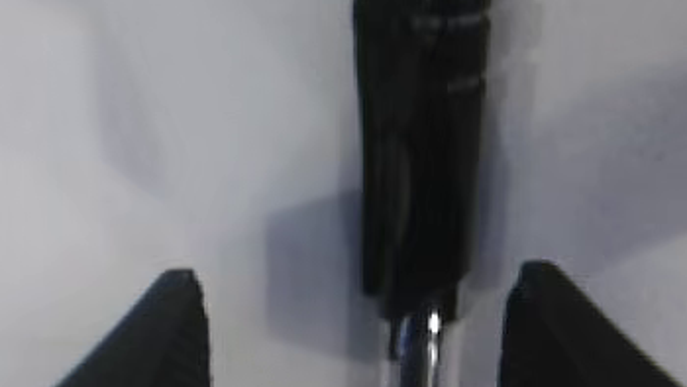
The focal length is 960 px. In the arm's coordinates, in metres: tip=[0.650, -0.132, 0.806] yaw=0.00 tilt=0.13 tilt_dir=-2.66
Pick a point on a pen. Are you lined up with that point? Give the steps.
Pen: at (421, 2)
Going straight down, the gripper lands at: (350, 275)
Error right in the image ≈ 0.007 m
Error up in the image ≈ 0.039 m
Image right, in the arm's axes = (cos(yaw), sin(yaw)) = (cos(0.00), sin(0.00)) = (1.000, 0.000)
Image up, in the arm's axes = (-sin(yaw), cos(yaw)) = (0.000, 1.000)
Move = error right * image right + error up * image up = 0.007 * (1.000, 0.000) + 0.039 * (0.000, 1.000) = (0.007, 0.039) m
Goal = tip + move = (0.650, -0.132) + (0.007, 0.039) = (0.657, -0.093) m
Length of the move = sqrt(0.007^2 + 0.039^2) = 0.040 m
Lined up (within 0.02 m)? 0.040 >= 0.02, so no
